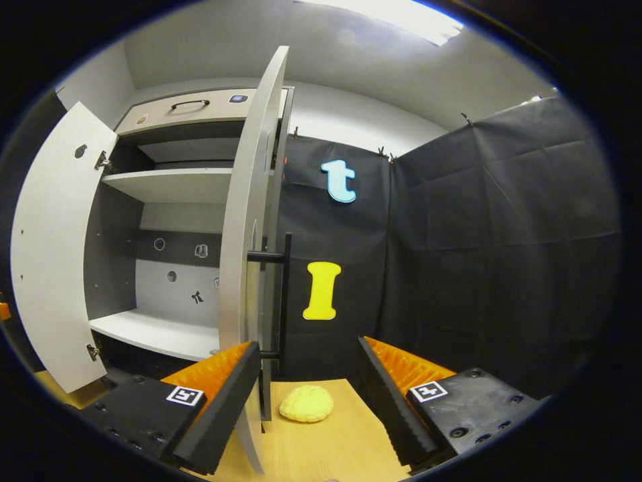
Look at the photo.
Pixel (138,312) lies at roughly 475 millimetres from the camera.
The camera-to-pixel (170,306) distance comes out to 532 millimetres.
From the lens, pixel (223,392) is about 67 millimetres away.
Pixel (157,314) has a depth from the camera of 508 millimetres.
